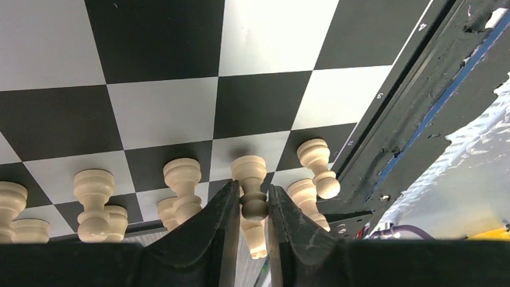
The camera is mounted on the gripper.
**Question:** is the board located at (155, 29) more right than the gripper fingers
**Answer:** no

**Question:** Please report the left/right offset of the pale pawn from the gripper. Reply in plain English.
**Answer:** Maybe 0.1 cm to the left.

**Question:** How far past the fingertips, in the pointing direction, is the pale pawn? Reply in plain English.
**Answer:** Something like 1.1 cm.

